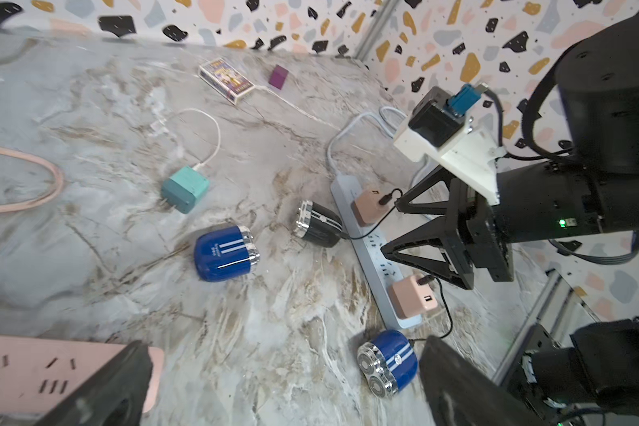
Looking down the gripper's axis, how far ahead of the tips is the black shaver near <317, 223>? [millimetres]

Roughly 255 millimetres.

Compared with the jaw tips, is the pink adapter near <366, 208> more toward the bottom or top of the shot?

Top.

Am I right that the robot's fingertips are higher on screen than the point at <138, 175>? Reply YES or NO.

NO.

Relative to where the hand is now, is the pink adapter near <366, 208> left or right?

Right.

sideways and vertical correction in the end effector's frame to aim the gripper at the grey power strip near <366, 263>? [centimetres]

Right: 11.7 centimetres / down: 17.1 centimetres.

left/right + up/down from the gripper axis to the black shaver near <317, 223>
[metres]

Right: 0.044 metres / down: 0.111 metres.

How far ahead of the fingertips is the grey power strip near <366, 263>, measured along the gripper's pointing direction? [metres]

Roughly 0.249 metres.

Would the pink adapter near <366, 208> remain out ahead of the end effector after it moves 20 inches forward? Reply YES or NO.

NO.

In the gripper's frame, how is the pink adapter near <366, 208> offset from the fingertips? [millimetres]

Right: 118 millimetres / down: 104 millimetres / forward: 284 millimetres.

